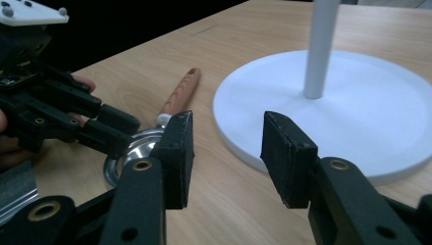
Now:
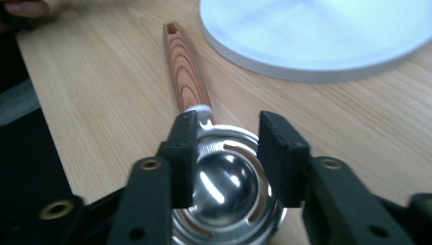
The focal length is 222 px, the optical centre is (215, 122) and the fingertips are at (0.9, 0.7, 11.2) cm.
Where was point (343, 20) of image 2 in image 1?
[353, 121]
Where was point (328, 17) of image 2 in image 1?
[338, 117]
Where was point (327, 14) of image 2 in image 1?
[336, 114]
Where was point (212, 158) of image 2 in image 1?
out of view
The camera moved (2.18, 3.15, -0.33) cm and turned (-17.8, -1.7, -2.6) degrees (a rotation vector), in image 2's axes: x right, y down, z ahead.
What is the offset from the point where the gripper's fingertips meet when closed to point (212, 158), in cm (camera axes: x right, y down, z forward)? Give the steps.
Match in image 1: out of view, so can't triangulate
Depth ~ 10.9 cm
Right of the camera = (x - centre x) * depth / focal length = (212 - 215) * 10.9 / 222 = -0.1 cm
Down from the camera = (y - centre y) * depth / focal length = (158 - 122) * 10.9 / 222 = 1.8 cm
From the fingertips = (right, down, depth) - fingertips = (-0.1, 1.8, 10.9) - (0.9, 0.7, 11.2) = (-1.0, 1.1, -0.3) cm
Between the fingers? yes
